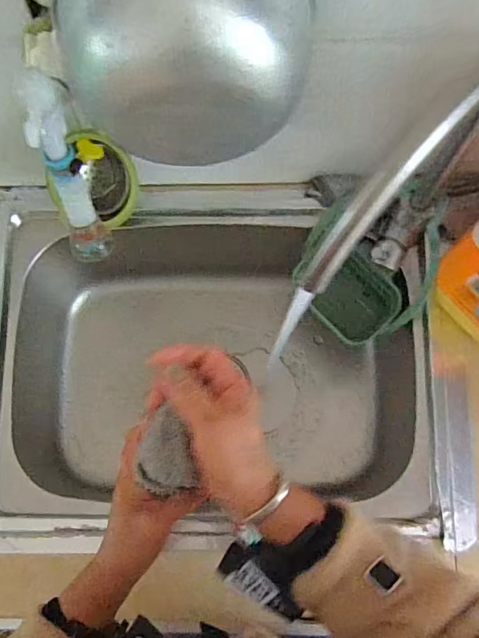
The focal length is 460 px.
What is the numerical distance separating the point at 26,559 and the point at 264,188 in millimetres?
577

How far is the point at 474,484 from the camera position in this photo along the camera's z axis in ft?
1.766

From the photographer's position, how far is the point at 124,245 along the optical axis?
2.548 feet

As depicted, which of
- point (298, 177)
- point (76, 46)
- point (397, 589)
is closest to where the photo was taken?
point (397, 589)

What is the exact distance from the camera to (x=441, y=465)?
554 millimetres

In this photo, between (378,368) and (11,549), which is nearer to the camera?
(11,549)

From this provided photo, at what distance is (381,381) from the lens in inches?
28.23

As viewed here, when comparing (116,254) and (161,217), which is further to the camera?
(116,254)

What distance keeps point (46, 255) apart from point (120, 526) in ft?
1.478

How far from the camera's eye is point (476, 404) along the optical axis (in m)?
0.571

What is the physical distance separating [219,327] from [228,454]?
50.7 centimetres

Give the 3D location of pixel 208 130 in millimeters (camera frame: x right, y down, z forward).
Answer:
(-29, -160, 442)

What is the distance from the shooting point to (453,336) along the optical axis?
1.975 ft

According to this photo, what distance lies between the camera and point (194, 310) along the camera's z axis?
31.82 inches

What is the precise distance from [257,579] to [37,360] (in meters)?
0.475

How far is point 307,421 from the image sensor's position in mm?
751

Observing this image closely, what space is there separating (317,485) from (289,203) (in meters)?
0.427

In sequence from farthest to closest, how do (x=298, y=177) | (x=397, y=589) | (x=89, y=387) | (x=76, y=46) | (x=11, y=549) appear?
(x=89, y=387) → (x=298, y=177) → (x=11, y=549) → (x=76, y=46) → (x=397, y=589)

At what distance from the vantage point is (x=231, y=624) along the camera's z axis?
0.475 m

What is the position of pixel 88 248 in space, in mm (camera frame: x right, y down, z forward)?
(-163, -70, 507)

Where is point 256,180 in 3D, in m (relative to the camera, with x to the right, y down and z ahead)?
(0.020, -0.180, 0.669)

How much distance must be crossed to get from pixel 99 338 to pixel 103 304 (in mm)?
57

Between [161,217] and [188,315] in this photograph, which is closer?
[161,217]
